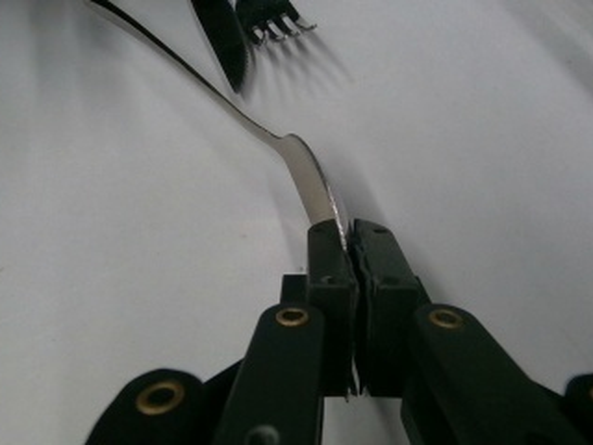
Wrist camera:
Operator: hey which is further back, the point at column 390, row 382 or the point at column 488, row 182
Use a full sentence.
Robot: Between the point at column 390, row 382 and the point at column 488, row 182, the greater distance from the camera belongs to the point at column 488, row 182.
Operator: Tell me the distance between the point at column 390, row 382 and the point at column 488, row 182. (Unit: cm) Use a full sentence.
Robot: A straight line from the point at column 390, row 382 to the point at column 488, row 182 would be 7.3 cm long.
Operator: Can you measure the point at column 175, row 110 to the point at column 567, row 99? (Unit: cm) Use a full sentence.
Robot: The 3D distance between the point at column 175, row 110 and the point at column 567, row 99 comes to 13.8 cm.
Operator: How far is the point at column 71, row 217 from me, looking through this camera? (Unit: cm) Use a full sentence.
Robot: The distance between the lens and the point at column 71, row 217 is 14.6 cm.
